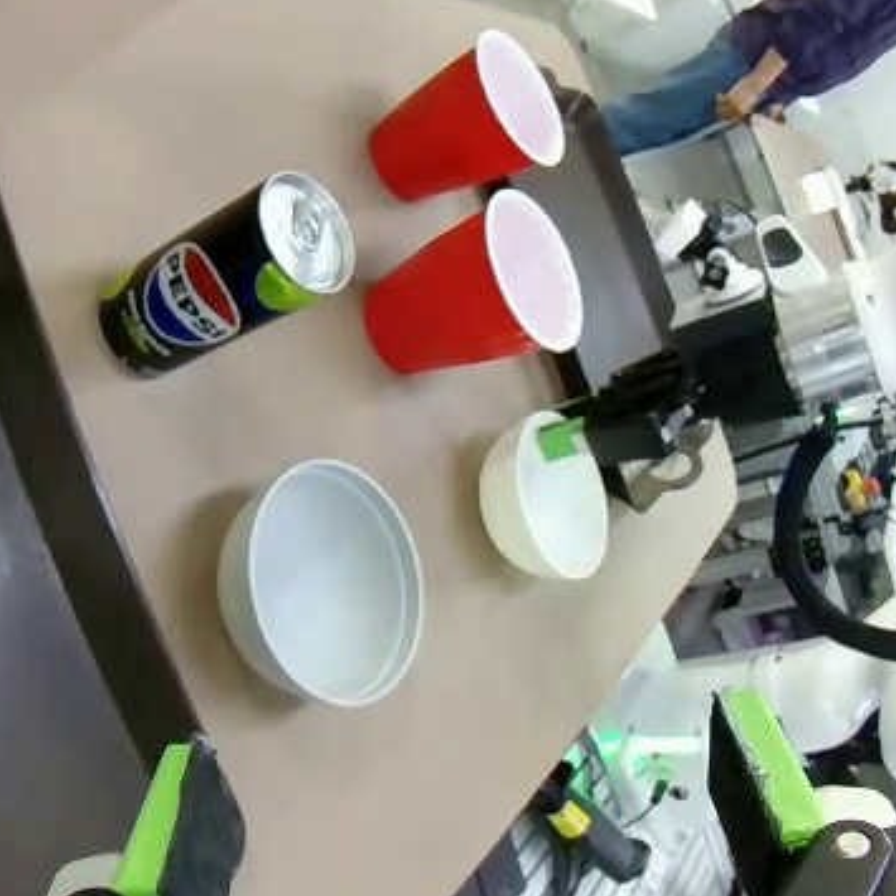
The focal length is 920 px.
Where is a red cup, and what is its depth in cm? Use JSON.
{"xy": [483, 122], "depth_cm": 56.3}
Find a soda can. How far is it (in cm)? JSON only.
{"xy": [276, 251], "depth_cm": 32.5}
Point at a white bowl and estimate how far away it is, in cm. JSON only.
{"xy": [321, 584], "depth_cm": 46.1}
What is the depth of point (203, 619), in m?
0.408
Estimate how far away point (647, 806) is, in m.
0.891
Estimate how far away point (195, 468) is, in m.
0.436
